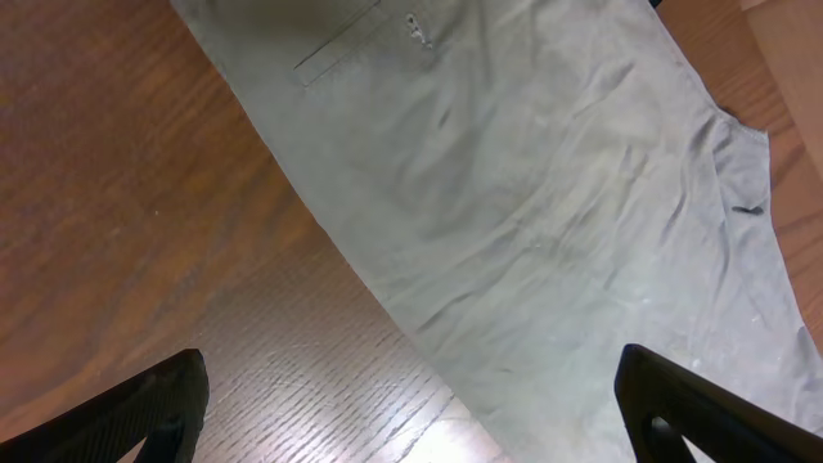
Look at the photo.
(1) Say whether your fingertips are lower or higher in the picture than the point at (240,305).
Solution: lower
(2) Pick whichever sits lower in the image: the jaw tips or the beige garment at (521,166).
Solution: the jaw tips
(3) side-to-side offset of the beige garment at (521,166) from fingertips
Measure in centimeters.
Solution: right 6.9 centimeters
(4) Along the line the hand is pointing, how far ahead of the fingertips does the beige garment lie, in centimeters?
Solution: 17.8 centimeters
